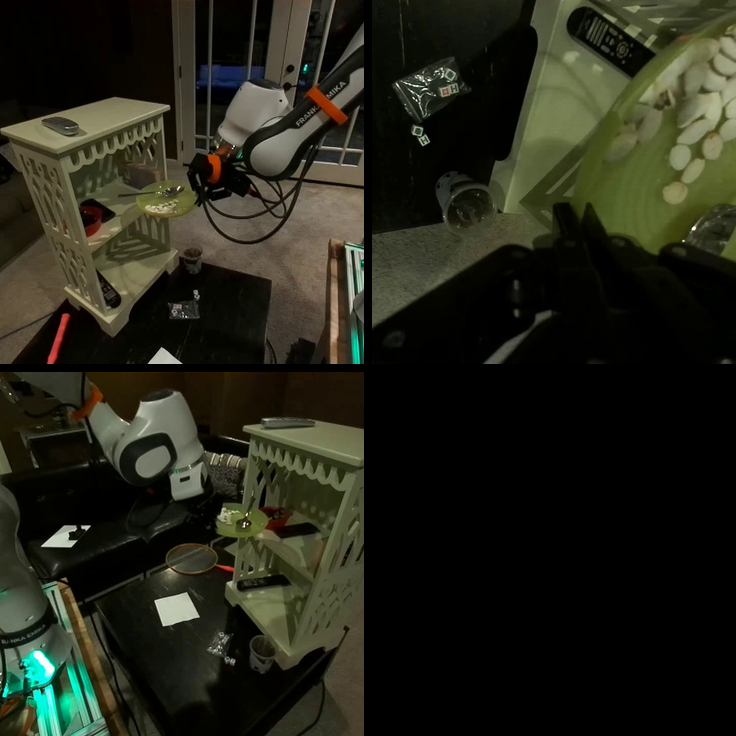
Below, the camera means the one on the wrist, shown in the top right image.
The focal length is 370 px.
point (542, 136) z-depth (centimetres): 69.8
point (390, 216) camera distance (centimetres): 68.5
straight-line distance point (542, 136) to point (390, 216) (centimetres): 33.2
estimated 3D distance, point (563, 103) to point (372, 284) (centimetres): 90.8
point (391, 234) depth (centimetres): 113.6
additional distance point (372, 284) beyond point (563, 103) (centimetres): 46.2
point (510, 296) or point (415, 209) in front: point (510, 296)
